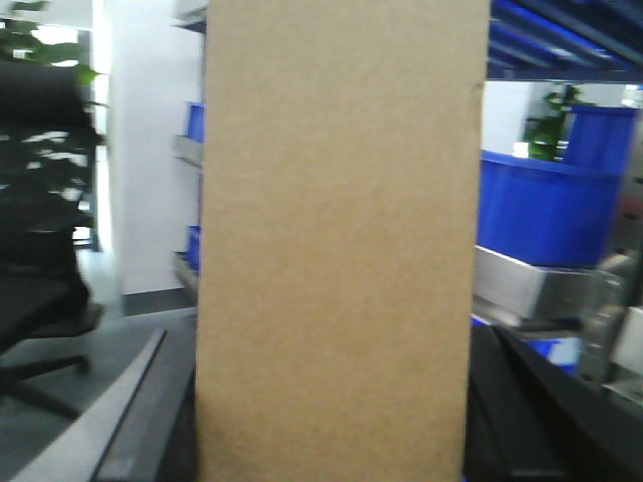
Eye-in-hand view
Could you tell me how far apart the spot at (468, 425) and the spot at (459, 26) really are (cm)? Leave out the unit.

6.8

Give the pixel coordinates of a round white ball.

round white ball not found

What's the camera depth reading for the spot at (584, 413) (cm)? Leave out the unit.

7.4

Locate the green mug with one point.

not in frame

